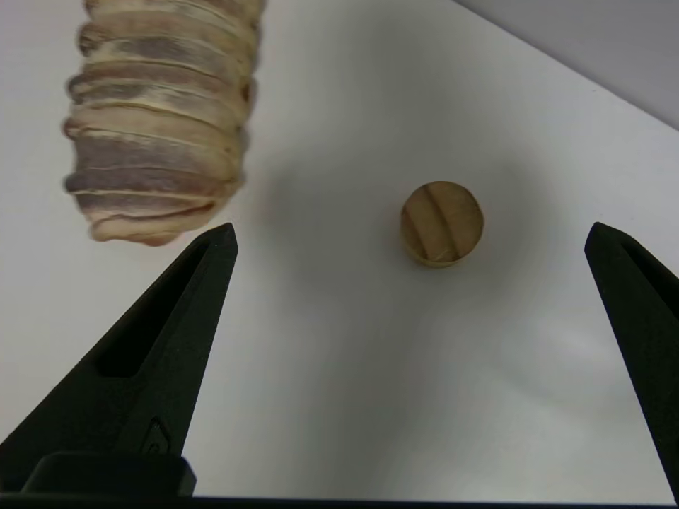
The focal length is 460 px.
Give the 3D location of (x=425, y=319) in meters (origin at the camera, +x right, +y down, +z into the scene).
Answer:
(0.037, 0.028, 0.194)

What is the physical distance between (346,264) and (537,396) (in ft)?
0.321

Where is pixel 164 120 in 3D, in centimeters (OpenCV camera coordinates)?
(-6.4, -5.0, 17.4)

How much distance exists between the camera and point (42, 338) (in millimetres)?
212

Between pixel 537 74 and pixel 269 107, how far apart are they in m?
0.123

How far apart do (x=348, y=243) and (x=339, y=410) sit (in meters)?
0.071

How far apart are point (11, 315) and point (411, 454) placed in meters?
0.188

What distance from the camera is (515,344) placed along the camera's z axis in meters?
0.189

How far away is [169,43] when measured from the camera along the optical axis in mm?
177

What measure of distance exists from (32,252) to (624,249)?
9.32 inches

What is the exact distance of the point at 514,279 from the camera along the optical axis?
192 millimetres

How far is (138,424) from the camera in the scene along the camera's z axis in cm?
7.1

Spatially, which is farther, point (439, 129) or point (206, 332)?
point (439, 129)

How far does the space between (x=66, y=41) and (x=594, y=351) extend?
0.283m

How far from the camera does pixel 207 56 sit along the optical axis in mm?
181

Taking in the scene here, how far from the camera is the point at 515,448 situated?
0.184 meters

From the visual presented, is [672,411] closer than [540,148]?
Yes

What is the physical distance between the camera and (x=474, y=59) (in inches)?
8.13

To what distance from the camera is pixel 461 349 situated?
19.1 cm

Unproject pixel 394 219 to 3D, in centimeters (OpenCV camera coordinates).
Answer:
(2.4, -1.5, 20.1)

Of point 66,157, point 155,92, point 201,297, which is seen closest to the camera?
point 201,297

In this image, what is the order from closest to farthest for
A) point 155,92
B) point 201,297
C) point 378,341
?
1. point 201,297
2. point 155,92
3. point 378,341

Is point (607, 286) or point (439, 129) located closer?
point (607, 286)
